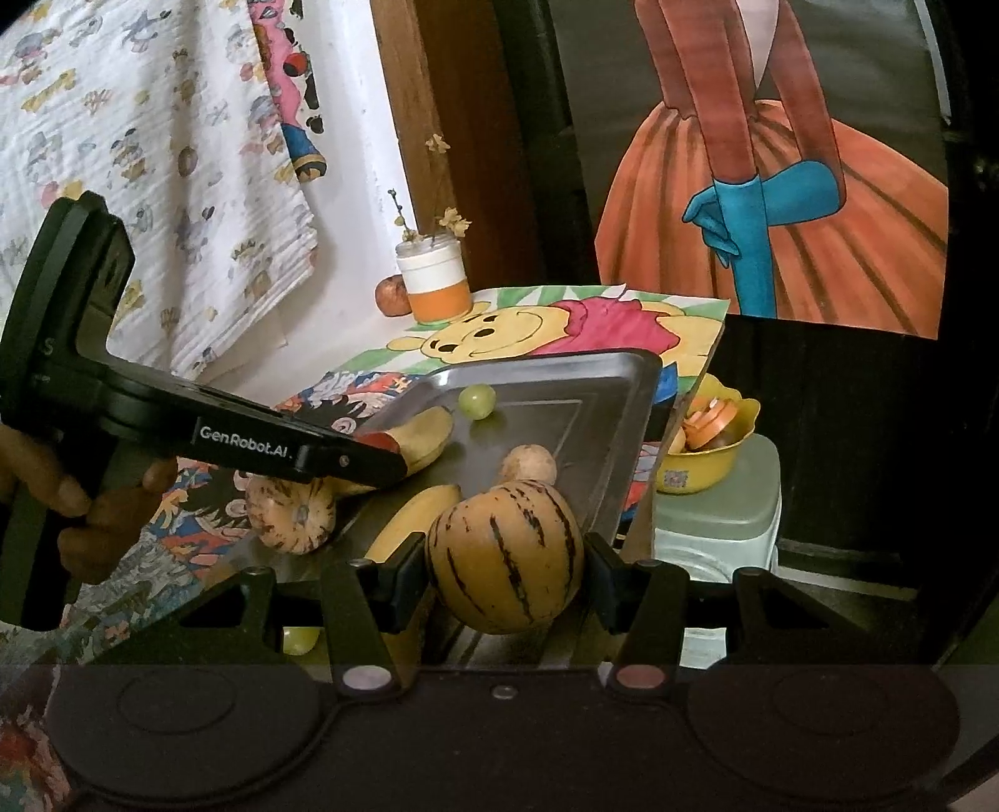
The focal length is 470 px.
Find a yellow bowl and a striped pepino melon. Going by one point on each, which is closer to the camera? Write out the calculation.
Yellow bowl: at (692, 472), depth ≈ 57.0 cm
Striped pepino melon: at (504, 553), depth ≈ 12.1 cm
Compare the depths: 12.1 < 57.0
Closer: striped pepino melon
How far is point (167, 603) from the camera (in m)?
0.209
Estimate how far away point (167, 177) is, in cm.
35.9
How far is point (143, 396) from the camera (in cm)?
11.8
